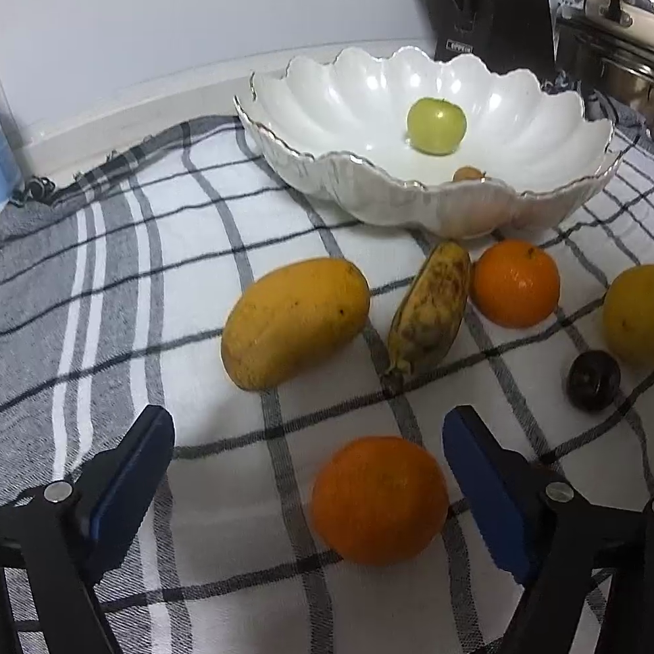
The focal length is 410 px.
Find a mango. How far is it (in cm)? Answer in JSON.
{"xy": [293, 323], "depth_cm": 16.7}
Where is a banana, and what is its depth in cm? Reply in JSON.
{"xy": [428, 313], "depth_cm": 17.2}
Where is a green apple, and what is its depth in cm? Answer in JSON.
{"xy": [436, 125], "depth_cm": 28.1}
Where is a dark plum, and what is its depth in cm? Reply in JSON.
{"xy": [593, 380], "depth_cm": 14.6}
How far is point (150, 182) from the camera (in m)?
0.32
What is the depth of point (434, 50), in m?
0.45
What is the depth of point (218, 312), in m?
0.21
